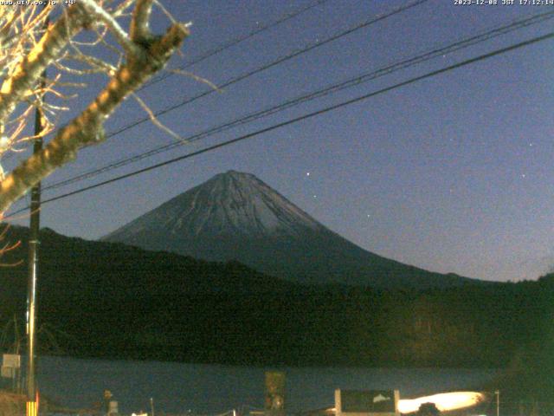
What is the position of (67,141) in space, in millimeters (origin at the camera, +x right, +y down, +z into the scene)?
(-1313, -416, 5328)

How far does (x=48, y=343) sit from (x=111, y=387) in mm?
16458

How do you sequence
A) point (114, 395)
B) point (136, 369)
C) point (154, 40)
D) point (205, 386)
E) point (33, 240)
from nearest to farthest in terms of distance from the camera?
point (154, 40), point (33, 240), point (114, 395), point (205, 386), point (136, 369)

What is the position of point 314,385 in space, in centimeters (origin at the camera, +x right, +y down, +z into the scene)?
(267, 1255, 6016)

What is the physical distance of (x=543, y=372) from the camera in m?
39.1

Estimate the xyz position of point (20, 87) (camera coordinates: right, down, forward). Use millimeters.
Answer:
(-1683, -786, 5562)

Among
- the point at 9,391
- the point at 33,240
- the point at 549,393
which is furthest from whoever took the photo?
the point at 549,393

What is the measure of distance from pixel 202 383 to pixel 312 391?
10.8 m

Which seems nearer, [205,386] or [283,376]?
[283,376]

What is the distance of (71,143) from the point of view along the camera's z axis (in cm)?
532

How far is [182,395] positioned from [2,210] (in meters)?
44.0

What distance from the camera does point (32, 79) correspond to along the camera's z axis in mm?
5578

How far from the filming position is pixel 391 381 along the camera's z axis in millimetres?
60781

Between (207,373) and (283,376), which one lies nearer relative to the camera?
(283,376)

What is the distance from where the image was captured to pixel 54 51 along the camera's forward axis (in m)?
5.55

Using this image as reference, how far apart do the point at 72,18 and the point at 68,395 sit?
3952cm

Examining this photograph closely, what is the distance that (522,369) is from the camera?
3981 cm

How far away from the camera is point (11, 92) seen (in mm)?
5582

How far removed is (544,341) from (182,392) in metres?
21.5

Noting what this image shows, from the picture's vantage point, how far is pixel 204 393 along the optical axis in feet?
168

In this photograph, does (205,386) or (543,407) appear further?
(205,386)

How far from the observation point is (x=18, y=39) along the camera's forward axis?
7043 mm

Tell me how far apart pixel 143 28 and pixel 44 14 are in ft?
9.33
